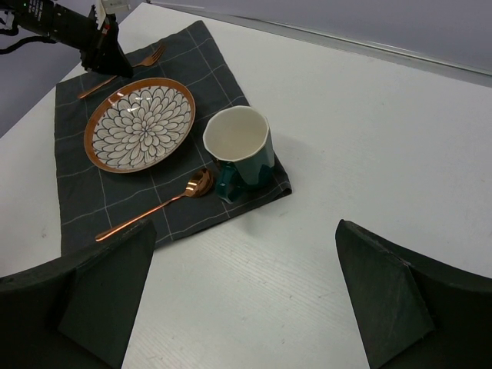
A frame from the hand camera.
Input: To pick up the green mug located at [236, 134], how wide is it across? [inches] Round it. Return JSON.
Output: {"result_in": 3}
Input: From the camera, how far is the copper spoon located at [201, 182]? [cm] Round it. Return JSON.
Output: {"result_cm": 45}
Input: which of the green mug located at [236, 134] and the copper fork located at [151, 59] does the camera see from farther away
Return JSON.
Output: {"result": "copper fork"}
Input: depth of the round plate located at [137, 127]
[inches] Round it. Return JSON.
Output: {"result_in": 22}
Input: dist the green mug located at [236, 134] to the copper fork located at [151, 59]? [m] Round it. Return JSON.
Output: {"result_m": 0.38}
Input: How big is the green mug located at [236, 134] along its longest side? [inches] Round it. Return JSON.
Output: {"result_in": 5}
